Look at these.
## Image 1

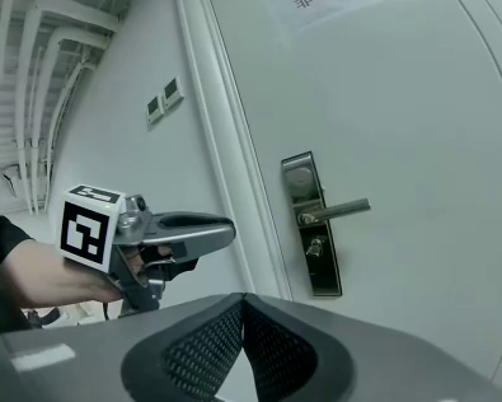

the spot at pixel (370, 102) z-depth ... 32 cm
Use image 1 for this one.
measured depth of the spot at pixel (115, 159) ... 86 cm
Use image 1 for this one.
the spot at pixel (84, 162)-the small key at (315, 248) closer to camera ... the small key at (315, 248)
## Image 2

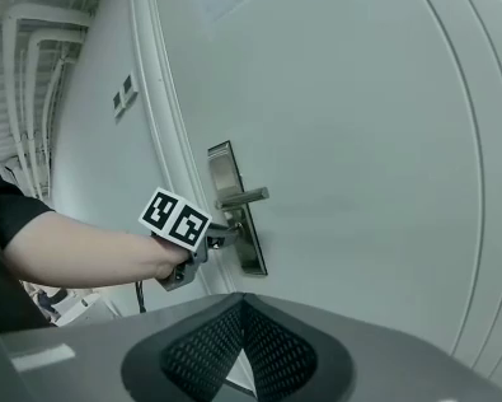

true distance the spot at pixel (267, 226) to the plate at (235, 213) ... 8 cm
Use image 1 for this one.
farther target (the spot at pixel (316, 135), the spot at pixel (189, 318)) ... the spot at pixel (316, 135)
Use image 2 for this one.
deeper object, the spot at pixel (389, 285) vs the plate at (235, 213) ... the plate at (235, 213)
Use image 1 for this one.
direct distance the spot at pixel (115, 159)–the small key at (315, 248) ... 100 cm
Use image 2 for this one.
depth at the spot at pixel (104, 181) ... 89 cm
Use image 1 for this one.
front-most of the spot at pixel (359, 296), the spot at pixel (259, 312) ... the spot at pixel (259, 312)
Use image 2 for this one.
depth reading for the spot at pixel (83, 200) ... 127 cm
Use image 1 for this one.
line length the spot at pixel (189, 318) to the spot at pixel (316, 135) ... 40 cm
